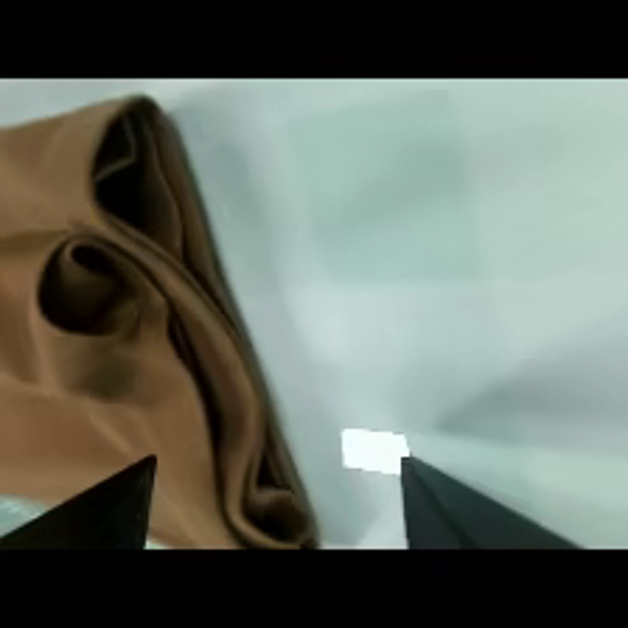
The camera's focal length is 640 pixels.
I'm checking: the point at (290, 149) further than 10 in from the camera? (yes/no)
No
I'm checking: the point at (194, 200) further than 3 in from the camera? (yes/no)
Yes
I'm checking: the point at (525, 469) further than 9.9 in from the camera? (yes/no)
No
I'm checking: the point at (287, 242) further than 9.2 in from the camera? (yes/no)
No
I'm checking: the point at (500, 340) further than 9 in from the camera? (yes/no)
No
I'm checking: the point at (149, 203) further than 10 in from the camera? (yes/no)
No
